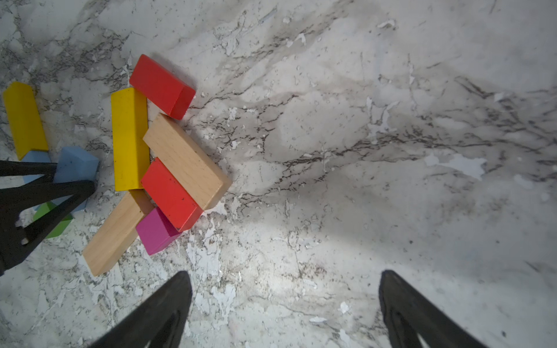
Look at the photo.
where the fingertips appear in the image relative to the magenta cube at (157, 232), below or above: Below.
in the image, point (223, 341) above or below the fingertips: Below.
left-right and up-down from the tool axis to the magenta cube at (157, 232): Left: 0.11 m and down: 0.03 m.
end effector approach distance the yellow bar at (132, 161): 0.11 m.
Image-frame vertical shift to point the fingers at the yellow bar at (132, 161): Up.
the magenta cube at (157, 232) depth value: 0.17 m.
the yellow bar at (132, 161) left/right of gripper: Left.
